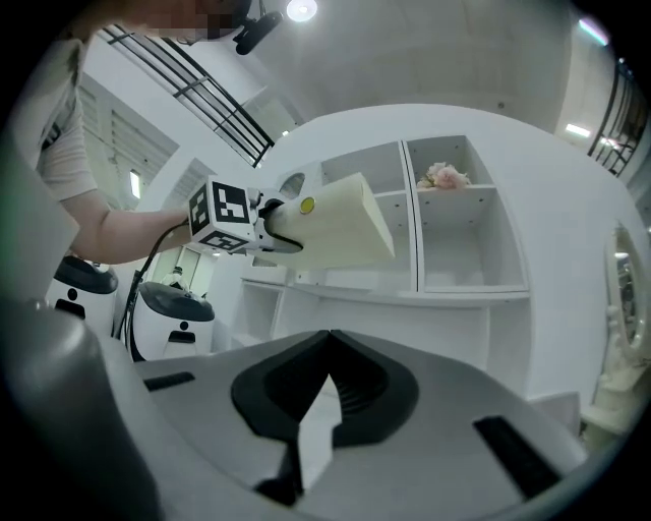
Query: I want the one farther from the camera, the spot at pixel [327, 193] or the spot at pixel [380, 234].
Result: spot at pixel [380, 234]
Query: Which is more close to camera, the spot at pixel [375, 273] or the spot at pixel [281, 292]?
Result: spot at pixel [281, 292]
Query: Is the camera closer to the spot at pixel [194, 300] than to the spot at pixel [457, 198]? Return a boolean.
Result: false
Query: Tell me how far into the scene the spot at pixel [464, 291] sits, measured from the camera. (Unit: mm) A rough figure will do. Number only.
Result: 270
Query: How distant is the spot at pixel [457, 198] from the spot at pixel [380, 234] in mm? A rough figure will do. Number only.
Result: 357
